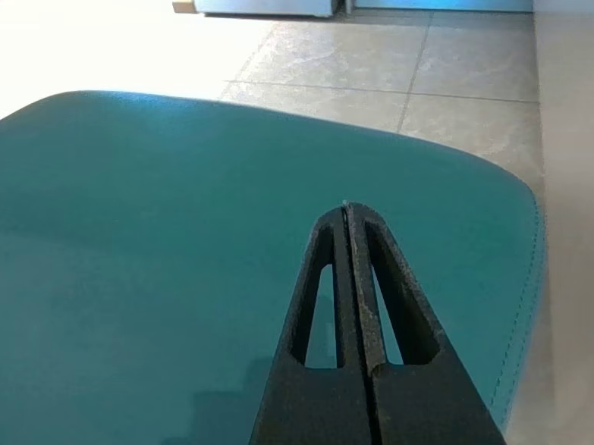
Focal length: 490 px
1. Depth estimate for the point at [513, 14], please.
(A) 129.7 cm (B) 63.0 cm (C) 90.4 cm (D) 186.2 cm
(D)
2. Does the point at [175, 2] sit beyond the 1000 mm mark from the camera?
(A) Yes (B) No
(A)
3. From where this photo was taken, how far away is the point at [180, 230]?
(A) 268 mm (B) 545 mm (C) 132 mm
(A)
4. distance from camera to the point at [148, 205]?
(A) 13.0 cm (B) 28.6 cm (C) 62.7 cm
(B)
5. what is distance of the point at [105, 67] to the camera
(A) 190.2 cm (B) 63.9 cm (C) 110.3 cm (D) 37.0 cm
(A)
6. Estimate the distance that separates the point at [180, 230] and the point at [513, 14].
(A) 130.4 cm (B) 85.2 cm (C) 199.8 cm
(C)
